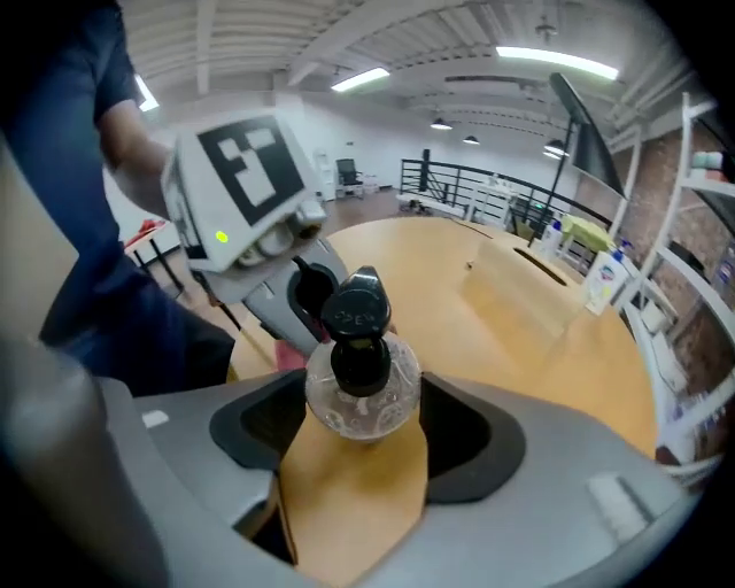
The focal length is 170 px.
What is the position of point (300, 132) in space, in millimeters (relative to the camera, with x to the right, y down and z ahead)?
(-1268, -3040, 2606)

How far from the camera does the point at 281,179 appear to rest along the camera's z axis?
0.279 feet

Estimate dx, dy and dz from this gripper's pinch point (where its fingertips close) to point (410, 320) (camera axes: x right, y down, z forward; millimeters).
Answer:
(79, 0, 161)

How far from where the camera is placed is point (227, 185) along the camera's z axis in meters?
0.060

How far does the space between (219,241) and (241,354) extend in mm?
239

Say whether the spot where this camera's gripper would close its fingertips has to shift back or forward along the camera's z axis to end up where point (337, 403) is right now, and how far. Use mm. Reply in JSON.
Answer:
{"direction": "back", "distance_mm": 28}

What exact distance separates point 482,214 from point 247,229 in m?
3.476

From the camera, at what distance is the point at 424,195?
3371 millimetres

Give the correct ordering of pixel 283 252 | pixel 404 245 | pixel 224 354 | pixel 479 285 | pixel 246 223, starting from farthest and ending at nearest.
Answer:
1. pixel 404 245
2. pixel 479 285
3. pixel 224 354
4. pixel 283 252
5. pixel 246 223

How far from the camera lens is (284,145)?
8.1 centimetres

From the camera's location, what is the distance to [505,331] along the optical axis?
9.29 inches

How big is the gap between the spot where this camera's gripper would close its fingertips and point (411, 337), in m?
0.159

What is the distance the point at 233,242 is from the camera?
68mm

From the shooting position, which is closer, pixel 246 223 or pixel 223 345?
pixel 246 223

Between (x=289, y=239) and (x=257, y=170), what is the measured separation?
1.92 inches

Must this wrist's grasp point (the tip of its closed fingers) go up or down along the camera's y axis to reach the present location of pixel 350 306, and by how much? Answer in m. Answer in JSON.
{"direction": "up", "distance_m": 0.047}

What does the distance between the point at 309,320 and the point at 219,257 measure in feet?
0.271

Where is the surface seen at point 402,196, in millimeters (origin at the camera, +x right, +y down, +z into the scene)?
(770, -1870, 3297)

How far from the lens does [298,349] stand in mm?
125

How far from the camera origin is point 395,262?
0.399 metres

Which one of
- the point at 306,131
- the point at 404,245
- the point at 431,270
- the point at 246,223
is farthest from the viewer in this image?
the point at 306,131

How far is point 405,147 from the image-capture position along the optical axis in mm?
3766

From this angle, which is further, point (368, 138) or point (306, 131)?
point (368, 138)

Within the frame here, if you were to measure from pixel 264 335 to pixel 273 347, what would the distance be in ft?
0.100

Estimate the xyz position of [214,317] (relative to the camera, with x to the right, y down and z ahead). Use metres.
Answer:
(-1.378, 0.274, 1.280)

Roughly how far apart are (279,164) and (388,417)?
151 mm
